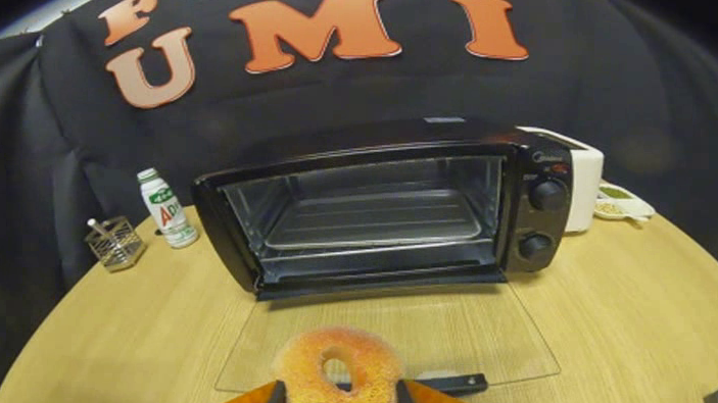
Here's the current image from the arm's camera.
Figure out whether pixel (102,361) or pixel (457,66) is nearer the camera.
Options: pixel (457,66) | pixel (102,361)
pixel (102,361)
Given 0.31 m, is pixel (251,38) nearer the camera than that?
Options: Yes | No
No
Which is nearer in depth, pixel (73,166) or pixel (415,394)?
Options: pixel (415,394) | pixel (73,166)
pixel (415,394)
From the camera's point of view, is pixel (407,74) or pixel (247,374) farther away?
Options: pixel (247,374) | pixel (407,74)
pixel (407,74)
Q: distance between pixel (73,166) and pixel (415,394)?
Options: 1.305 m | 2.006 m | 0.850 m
1.305 m
